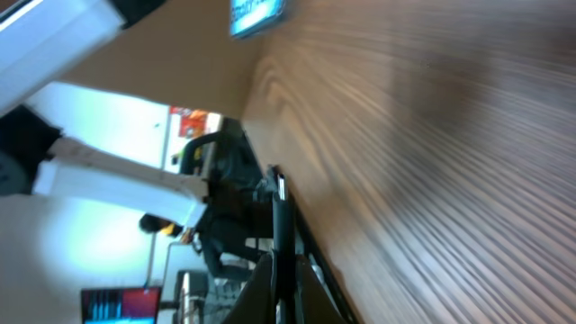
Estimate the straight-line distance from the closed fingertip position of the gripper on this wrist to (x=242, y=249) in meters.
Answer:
0.370

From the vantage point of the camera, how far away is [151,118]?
2.260 metres

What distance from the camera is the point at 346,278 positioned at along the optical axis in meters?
0.358

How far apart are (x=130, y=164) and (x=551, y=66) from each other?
1.405 feet

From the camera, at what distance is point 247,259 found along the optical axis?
45.2 centimetres

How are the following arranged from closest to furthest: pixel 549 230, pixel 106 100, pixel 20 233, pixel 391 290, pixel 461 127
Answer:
pixel 549 230, pixel 461 127, pixel 391 290, pixel 106 100, pixel 20 233

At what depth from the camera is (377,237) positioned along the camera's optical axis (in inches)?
12.44

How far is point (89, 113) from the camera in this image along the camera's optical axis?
2127 millimetres

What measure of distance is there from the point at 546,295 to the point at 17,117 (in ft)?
1.651

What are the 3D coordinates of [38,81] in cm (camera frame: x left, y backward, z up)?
(24.2, -28.3, 7.8)

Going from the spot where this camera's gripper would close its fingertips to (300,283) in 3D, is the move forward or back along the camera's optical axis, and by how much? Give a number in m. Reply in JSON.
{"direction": "back", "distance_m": 0.024}

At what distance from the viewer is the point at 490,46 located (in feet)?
0.740

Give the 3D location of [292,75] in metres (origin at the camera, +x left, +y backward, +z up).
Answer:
(-0.016, -0.597, 0.176)

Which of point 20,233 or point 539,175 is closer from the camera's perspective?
point 539,175

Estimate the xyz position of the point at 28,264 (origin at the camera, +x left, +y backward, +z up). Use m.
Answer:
(2.091, -2.354, -0.837)

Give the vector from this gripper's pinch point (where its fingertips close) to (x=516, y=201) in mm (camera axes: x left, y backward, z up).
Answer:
(-157, -102, 8)

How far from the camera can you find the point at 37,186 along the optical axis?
1.065ft

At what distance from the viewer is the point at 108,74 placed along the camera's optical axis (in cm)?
75.7

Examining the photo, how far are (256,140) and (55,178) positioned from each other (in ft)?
1.597

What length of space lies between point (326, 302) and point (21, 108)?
43.0 cm

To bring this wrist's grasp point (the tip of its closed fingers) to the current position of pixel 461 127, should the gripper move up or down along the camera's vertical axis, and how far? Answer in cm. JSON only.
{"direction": "up", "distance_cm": 6.3}

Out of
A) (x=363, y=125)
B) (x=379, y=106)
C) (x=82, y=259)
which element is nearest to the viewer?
(x=379, y=106)

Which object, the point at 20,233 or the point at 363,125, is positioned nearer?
the point at 363,125

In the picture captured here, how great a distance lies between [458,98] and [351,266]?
0.219 metres

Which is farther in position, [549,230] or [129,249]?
[129,249]

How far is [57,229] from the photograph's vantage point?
7.663 feet

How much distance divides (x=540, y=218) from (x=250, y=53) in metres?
0.794
